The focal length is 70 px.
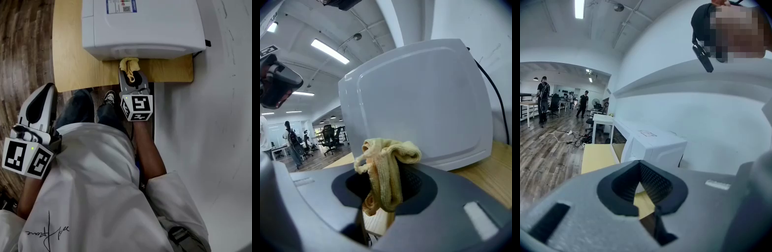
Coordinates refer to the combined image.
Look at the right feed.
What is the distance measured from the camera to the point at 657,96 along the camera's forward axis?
79.9cm

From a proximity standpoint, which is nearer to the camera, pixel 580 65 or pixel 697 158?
pixel 697 158

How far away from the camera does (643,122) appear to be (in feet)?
3.12

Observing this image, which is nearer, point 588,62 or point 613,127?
point 613,127

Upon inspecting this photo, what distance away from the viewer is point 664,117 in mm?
702

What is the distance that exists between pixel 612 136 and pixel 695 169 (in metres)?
0.65

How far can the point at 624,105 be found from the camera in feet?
5.11

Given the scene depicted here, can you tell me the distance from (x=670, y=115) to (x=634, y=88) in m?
0.96

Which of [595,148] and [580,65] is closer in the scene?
[595,148]

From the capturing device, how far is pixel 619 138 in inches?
15.97

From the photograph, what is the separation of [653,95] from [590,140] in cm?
172.5

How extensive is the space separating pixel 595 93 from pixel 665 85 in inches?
186.59

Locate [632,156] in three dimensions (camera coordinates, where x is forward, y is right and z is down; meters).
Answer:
(0.259, -0.048, 0.114)

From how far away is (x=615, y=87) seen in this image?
188.2 centimetres

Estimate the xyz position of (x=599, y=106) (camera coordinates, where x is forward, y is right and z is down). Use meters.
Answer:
(2.816, -2.023, -0.841)

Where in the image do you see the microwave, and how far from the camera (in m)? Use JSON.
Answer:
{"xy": [658, 145], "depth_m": 0.240}

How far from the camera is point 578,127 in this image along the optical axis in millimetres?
2046

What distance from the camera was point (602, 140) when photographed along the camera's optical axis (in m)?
1.88
